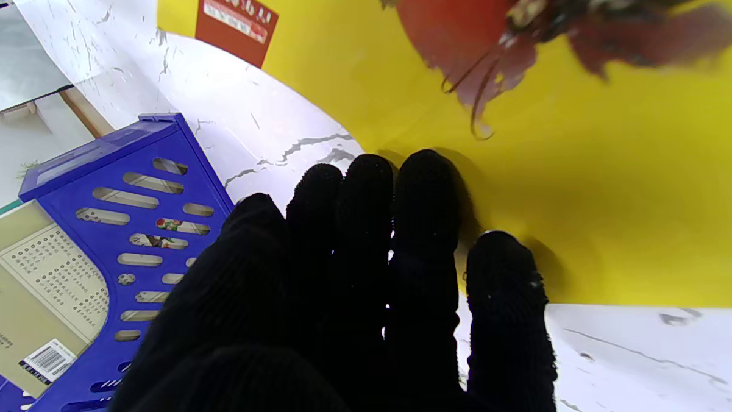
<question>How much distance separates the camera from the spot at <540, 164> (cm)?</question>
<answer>It's about 8.7cm away.</answer>
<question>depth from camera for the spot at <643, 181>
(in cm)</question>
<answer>It's about 7.3cm away.</answer>
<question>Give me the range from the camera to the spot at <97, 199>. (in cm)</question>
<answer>Roughly 25.2cm from the viewpoint.</answer>
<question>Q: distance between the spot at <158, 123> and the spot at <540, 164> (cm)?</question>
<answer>roughly 33.9cm</answer>
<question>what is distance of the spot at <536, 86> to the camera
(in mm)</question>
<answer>Close to 77mm.</answer>
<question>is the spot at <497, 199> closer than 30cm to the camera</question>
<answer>Yes</answer>
